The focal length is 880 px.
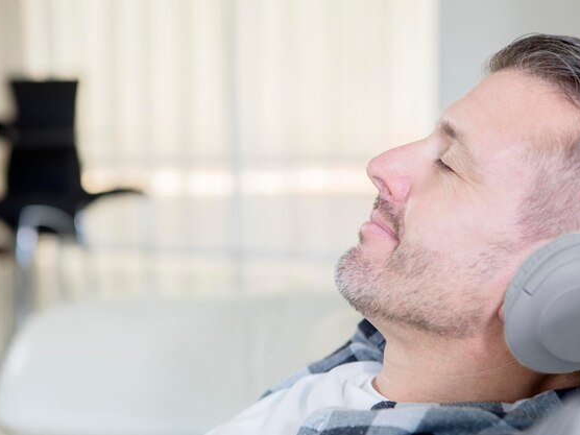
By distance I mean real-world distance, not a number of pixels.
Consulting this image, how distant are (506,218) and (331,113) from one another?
4532mm

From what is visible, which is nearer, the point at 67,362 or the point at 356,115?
the point at 67,362

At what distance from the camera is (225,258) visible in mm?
5575

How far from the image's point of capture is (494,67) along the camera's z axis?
102cm

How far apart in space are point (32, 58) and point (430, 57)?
2780mm

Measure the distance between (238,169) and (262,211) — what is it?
1.03ft

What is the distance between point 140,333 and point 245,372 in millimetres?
184

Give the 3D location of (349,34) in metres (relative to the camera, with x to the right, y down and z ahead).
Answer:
(0.36, -1.09, 5.25)

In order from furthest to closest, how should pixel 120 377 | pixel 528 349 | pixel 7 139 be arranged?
pixel 7 139, pixel 120 377, pixel 528 349

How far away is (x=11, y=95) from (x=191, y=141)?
133 centimetres

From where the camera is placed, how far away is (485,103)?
934mm

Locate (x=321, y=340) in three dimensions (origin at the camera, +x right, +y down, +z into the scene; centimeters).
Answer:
(5, 19, 133)

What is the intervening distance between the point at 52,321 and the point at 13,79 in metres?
3.62

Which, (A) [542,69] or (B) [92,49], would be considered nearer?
(A) [542,69]

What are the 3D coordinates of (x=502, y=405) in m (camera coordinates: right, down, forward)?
(0.20, 0.18, 0.82)

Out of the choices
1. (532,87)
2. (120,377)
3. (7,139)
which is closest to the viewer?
(532,87)

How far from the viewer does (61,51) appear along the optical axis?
19.6ft

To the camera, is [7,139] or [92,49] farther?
[92,49]

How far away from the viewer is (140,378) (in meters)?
1.35

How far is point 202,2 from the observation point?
5.54 metres

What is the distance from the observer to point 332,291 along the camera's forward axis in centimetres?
151

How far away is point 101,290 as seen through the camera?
476 cm

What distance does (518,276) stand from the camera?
694 millimetres
